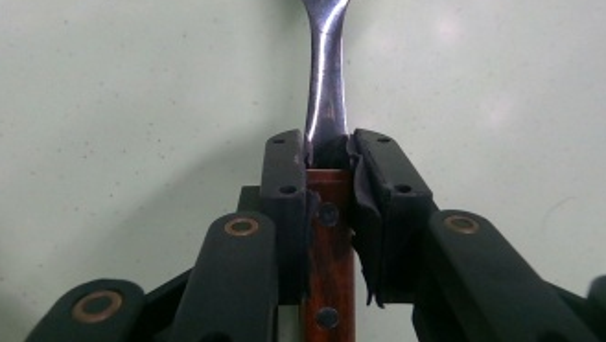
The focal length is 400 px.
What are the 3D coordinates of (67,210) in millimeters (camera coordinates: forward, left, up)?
(101, 60, -10)

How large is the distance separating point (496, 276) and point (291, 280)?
1.50 inches

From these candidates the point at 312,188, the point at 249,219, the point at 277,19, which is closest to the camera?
the point at 249,219

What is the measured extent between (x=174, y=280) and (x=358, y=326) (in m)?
0.071

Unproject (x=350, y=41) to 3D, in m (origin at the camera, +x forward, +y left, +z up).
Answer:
(0.126, -0.015, 0.040)

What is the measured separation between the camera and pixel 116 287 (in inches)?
2.47

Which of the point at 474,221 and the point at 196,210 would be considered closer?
the point at 474,221

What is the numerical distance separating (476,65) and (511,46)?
1.7cm

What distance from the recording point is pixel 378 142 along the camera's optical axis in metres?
0.101

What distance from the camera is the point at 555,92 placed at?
148 millimetres

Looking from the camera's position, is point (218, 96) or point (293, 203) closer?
point (293, 203)

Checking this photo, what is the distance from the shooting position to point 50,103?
10.2cm

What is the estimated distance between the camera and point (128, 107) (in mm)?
107

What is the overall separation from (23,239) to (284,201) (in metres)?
0.070

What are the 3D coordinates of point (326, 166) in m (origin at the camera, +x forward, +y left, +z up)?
(0.104, -0.006, 0.001)

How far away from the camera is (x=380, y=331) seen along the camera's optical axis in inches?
4.89

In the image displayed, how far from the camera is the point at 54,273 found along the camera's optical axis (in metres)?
0.099

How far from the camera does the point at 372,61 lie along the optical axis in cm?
12.7

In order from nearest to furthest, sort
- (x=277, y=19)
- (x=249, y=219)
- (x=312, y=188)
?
1. (x=249, y=219)
2. (x=312, y=188)
3. (x=277, y=19)

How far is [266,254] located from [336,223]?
33 millimetres

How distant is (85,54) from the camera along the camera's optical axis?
0.105 metres

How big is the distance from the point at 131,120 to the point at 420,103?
88mm

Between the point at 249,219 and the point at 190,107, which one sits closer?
the point at 249,219
